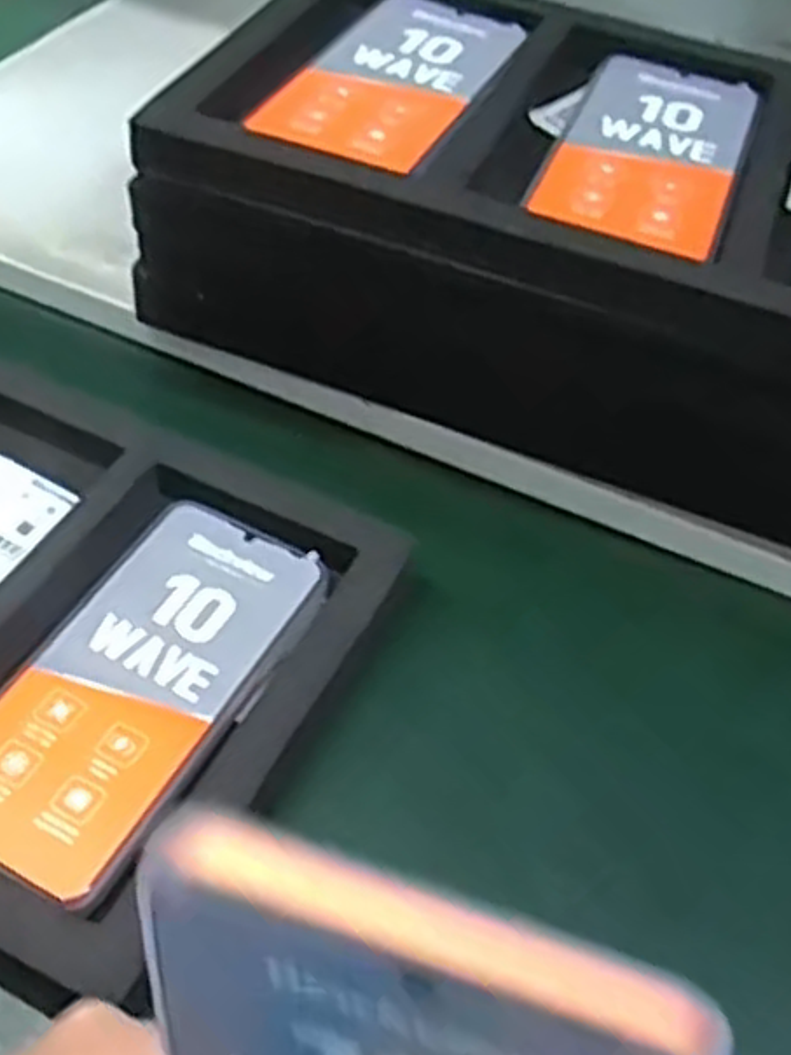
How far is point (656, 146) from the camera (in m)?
0.476
